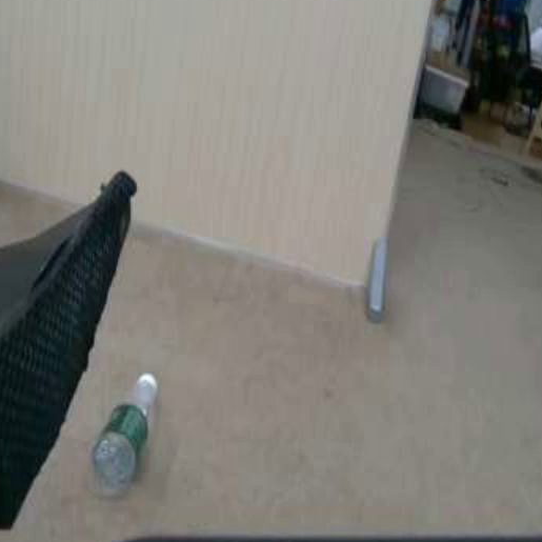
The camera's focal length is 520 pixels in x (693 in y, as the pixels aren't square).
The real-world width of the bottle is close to 5.4cm.
